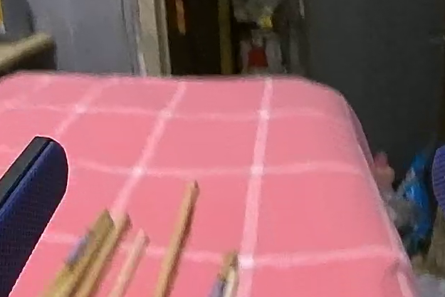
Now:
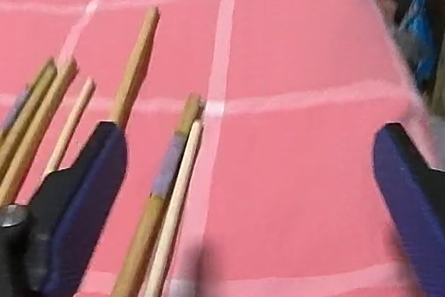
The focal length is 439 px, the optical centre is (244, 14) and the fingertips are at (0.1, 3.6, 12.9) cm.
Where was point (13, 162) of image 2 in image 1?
[78, 293]
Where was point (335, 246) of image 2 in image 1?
out of view
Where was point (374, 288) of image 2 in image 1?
out of view
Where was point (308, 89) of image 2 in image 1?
[321, 249]
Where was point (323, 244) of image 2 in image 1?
out of view
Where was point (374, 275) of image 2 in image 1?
out of view
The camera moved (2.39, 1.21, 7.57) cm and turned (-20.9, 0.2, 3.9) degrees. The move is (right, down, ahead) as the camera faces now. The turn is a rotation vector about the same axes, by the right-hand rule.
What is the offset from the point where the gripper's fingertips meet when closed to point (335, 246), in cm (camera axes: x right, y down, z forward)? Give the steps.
Same point in image 1: out of view, so can't triangulate
Depth ≈ 14.3 cm
Right of the camera ≈ 3.4 cm
Down from the camera ≈ 8.5 cm
Offset = (right, down, depth) − fingertips = (3.4, 8.5, 14.3) − (0.1, 3.6, 12.9) = (3.3, 4.9, 1.4) cm
Is that point where the fingertips would close? no
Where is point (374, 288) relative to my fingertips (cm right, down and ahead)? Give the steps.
Same point in image 1: out of view, so can't triangulate
Depth ≈ 12.3 cm
Right of the camera ≈ 4.4 cm
Down from the camera ≈ 9.3 cm
Offset = (right, down, depth) − fingertips = (4.4, 9.3, 12.3) − (0.1, 3.6, 12.9) = (4.3, 5.7, -0.6) cm
Is that point where the fingertips would close? no
